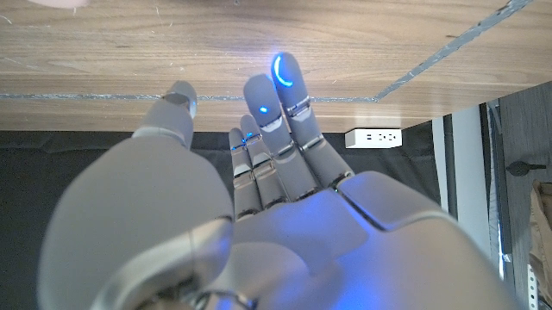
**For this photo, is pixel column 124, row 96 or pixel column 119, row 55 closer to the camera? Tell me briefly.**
Should be pixel column 119, row 55.

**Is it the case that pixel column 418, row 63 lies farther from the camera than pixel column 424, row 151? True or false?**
False.

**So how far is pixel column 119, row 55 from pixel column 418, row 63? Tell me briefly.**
Somewhere around 0.356 m.

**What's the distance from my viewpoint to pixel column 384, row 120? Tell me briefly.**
Depth: 0.470 m.

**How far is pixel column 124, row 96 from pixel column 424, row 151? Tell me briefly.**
Approximately 0.751 m.

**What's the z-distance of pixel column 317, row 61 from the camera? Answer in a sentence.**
Its depth is about 0.235 m.

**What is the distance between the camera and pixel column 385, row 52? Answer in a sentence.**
The depth is 0.218 m.

